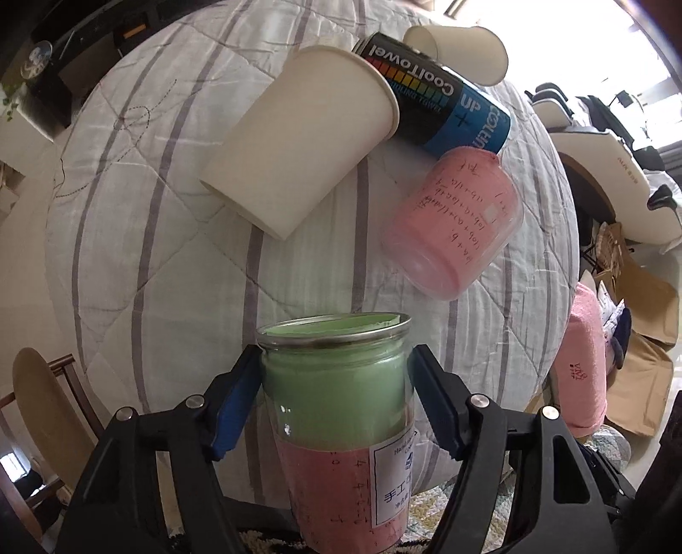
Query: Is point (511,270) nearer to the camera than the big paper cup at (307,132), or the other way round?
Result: big paper cup at (307,132)
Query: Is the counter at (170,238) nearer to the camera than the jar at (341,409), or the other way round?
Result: jar
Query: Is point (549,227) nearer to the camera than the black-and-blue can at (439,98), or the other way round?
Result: black-and-blue can at (439,98)
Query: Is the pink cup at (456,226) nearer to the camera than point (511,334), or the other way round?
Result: pink cup at (456,226)
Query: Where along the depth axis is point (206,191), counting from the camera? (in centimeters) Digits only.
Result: 13.5
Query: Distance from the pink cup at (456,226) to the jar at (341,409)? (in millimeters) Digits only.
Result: 91
